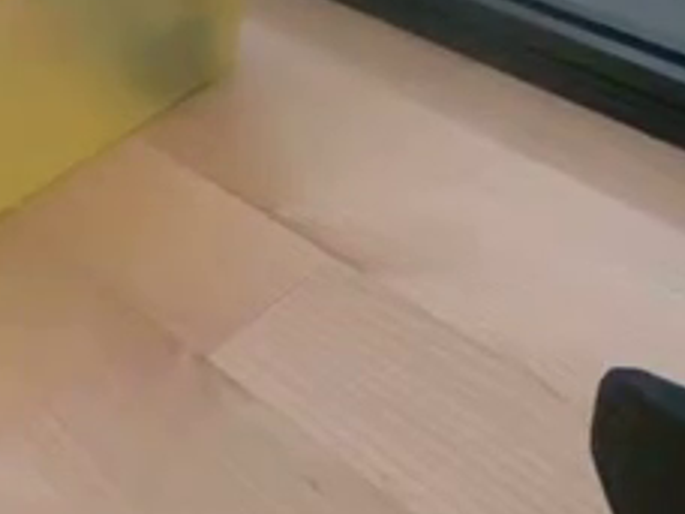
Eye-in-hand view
Q1. Can you estimate how far pixel [551, 58] is from pixel [533, 46]? Measure in centimeters. Reply in plain English.
A1. Best guess: 0.7 cm.

Q2. Estimate, in the real 3D scene, the distance from pixel [434, 314] to pixel [154, 350]. Measure in centimeters. Reply in plain English.
A2. I'd say 6.9 cm.

Q3. What is the direct line distance between pixel [680, 202] and pixel [304, 488]? Measure in centimeters. Reply in plain English.
A3. I get 13.6 cm.

